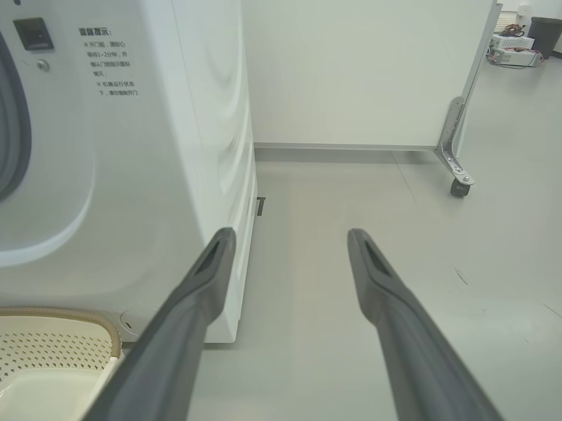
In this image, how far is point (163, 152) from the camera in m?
0.232

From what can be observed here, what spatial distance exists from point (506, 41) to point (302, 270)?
2.582 m

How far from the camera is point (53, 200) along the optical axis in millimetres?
285

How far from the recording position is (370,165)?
0.933 meters

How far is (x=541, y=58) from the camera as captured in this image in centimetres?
201.1

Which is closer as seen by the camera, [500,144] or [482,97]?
[500,144]

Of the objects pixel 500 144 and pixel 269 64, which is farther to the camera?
pixel 500 144

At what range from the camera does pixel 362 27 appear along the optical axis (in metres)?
0.667

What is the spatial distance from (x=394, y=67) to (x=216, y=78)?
1.878 feet

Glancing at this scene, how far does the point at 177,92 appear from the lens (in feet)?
0.723

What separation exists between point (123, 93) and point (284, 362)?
1.403ft

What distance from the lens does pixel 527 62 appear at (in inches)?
78.57

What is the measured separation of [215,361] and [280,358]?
10.3cm

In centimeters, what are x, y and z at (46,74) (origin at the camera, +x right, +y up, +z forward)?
(-17.5, 10.2, 20.8)

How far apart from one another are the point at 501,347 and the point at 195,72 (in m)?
0.609

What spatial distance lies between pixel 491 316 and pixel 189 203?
0.568m

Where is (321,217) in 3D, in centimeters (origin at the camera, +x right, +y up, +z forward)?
(10.1, -1.8, 73.5)

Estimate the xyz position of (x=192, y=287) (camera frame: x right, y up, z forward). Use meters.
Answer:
(-0.023, -0.020, 0.076)

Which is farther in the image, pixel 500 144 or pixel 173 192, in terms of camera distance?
pixel 500 144

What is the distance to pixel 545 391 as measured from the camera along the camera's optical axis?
416 millimetres

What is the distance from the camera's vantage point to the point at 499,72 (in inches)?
71.98

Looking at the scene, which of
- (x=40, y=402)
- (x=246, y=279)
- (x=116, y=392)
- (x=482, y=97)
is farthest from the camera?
(x=482, y=97)

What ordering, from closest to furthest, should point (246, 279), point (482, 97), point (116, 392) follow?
1. point (116, 392)
2. point (246, 279)
3. point (482, 97)
